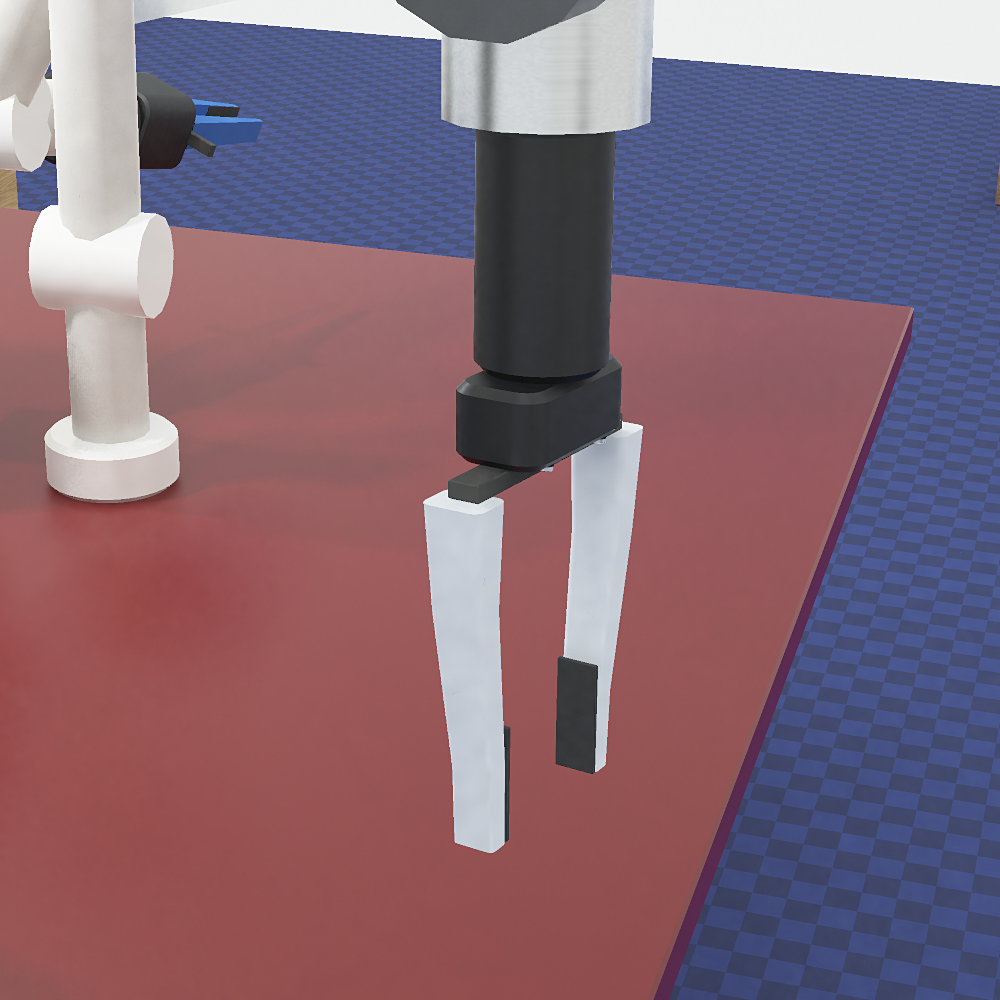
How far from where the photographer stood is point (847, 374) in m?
1.618

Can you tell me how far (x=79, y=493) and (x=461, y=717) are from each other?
0.740m

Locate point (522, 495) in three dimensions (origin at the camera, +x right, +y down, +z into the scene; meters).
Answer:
(0.015, -0.003, 1.393)

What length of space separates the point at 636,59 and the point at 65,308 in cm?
78.0

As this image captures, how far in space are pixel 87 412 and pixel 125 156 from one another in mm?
166

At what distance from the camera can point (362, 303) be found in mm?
1747

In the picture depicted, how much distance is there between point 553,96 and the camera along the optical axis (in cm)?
61.4

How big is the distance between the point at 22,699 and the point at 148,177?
135.26 inches

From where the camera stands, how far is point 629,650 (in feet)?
3.927

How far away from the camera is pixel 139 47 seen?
562.0 centimetres

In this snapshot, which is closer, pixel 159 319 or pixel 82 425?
pixel 82 425

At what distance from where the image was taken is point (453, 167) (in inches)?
180.06

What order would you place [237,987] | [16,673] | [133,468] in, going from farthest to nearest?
1. [133,468]
2. [16,673]
3. [237,987]

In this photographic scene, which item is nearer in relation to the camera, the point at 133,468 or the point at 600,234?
the point at 600,234

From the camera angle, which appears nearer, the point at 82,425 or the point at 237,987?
the point at 237,987

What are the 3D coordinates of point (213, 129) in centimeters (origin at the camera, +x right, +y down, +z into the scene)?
(-20.4, -26.3, 153.0)

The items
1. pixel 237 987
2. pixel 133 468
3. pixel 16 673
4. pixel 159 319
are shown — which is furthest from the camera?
pixel 159 319

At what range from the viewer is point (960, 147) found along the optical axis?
15.862ft

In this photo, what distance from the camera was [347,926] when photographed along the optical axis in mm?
949

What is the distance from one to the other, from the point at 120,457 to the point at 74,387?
54 mm

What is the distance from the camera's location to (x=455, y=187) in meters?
4.427

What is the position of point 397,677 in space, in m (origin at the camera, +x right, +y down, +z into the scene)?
(-0.055, 0.096, 1.162)

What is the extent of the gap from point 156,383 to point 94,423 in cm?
21.0
